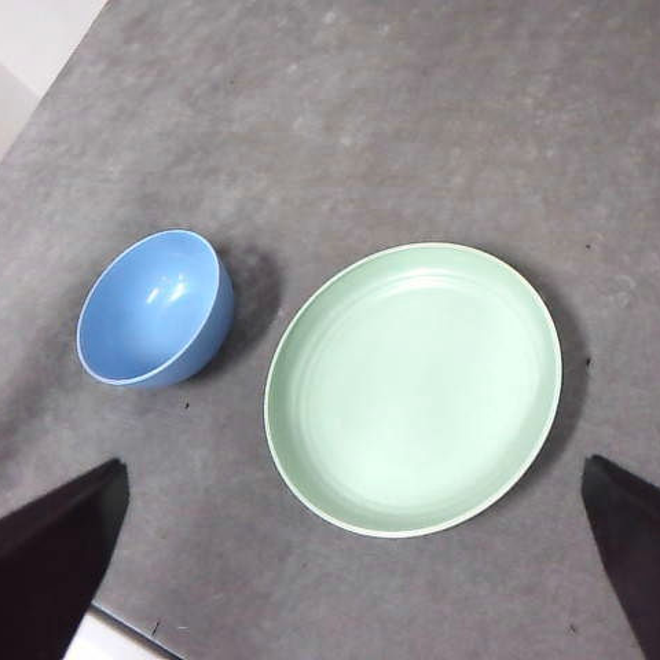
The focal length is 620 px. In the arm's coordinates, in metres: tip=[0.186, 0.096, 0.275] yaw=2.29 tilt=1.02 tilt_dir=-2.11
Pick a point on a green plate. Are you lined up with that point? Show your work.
Green plate: at (413, 392)
Spot straight below the gripper: (578, 634)
Error right in the picture ~ -0.075 m
Error up in the picture ~ 0.144 m
Picture right, in the arm's axes = (cos(yaw), sin(yaw)) = (cos(2.29), sin(2.29)) = (-0.659, 0.752)
Picture up, in the arm's axes = (-sin(yaw), cos(yaw)) = (-0.752, -0.659)
Move = error right * picture right + error up * picture up = -0.075 * (-0.659, 0.752) + 0.144 * (-0.752, -0.659) = (-0.059, -0.151) m
New position = tip + move = (0.186, 0.096) + (-0.059, -0.151) = (0.127, -0.055) m
Distance to move = sqrt((-0.059)**2 + (-0.151)**2) = 0.162 m
Lined up (within 0.02 m)? 0.162 >= 0.02, so no
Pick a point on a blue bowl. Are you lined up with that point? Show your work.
Blue bowl: at (156, 319)
Spot straight below the gripper: (578, 634)
Error right in the picture ~ -0.296 m
Error up in the picture ~ 0.253 m
Picture right, in the arm's axes = (cos(yaw), sin(yaw)) = (cos(2.29), sin(2.29)) = (-0.659, 0.752)
Picture up, in the arm's axes = (-sin(yaw), cos(yaw)) = (-0.752, -0.659)
Move = error right * picture right + error up * picture up = -0.296 * (-0.659, 0.752) + 0.253 * (-0.752, -0.659) = (0.005, -0.389) m
New position = tip + move = (0.186, 0.096) + (0.005, -0.389) = (0.191, -0.293) m
Distance to move = sqrt(0.005**2 + (-0.389)**2) = 0.389 m
Lined up (within 0.02 m)? 0.389 >= 0.02, so no
